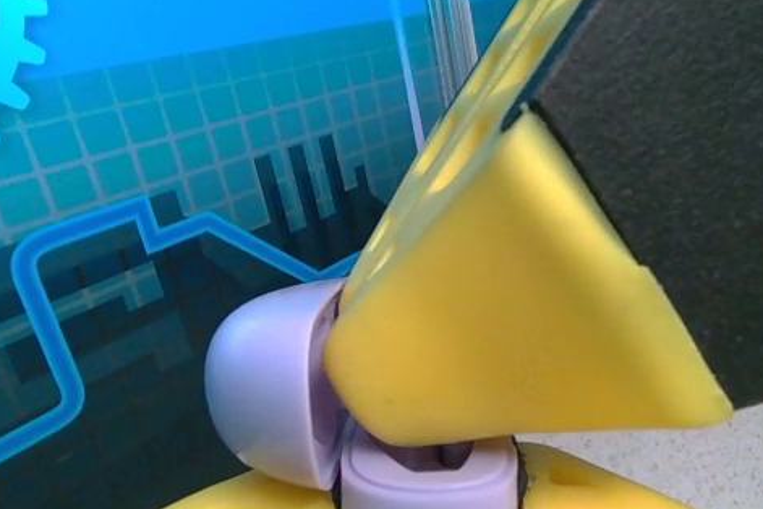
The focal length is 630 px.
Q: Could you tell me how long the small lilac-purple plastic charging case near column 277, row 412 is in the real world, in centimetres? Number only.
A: 2.1
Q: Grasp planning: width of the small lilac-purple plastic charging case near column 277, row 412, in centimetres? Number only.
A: 1.4
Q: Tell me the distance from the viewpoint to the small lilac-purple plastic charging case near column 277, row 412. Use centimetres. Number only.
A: 6.4
